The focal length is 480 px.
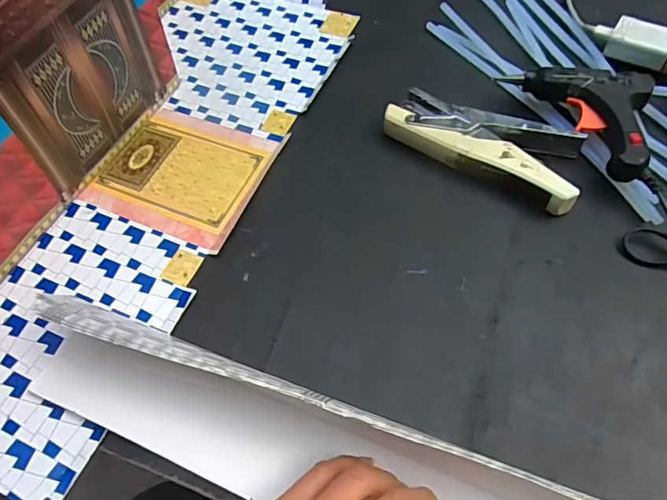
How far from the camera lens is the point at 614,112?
38.4cm

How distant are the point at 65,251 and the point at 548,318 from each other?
376mm

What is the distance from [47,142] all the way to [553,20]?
0.481 meters

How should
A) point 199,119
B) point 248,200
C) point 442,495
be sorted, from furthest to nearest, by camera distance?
1. point 199,119
2. point 248,200
3. point 442,495

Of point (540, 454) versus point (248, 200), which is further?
point (248, 200)

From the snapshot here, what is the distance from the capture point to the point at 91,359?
1.108ft

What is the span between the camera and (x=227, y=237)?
15.49 inches

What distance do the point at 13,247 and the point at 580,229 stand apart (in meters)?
0.440

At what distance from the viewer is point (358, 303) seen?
35.9 centimetres

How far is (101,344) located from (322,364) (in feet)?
0.510

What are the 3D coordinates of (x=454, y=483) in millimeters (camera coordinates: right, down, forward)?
(73, 140, 291)

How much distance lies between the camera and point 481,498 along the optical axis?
287mm

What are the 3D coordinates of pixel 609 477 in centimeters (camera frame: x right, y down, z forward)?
(16.3, 13.5, 28.6)

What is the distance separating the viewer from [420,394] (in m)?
0.322

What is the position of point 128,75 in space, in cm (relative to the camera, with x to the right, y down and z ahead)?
(-17.8, -15.2, 41.9)

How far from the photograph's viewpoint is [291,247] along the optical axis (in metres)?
0.388

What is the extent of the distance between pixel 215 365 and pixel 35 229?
0.230 metres

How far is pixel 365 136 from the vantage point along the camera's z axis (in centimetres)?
44.2

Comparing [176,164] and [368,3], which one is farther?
[368,3]

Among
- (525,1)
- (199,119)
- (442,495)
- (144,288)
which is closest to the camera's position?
(442,495)

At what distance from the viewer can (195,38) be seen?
20.97 inches

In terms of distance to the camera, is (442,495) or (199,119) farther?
(199,119)

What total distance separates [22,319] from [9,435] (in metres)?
0.085
